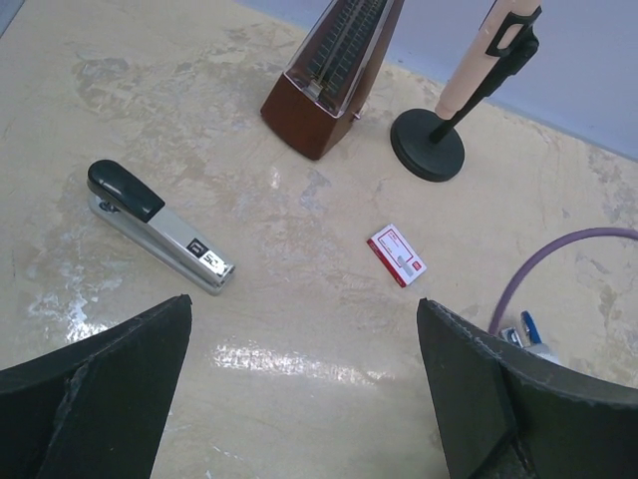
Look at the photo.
Tell me the actual length of the small grey-and-black stapler. Use a full sentence.
Answer:
The length of the small grey-and-black stapler is about 14.3 centimetres.
Which one is less deep in the scene, the small grey-and-black stapler or the white box? Use a full sentence.
Answer:
Comparing how far the small grey-and-black stapler and the white box are from the camera, the nearer is the small grey-and-black stapler.
Before I go further, how long is the white box? Use a full sentence.
Answer:
End to end, the white box spans about 6.7 centimetres.
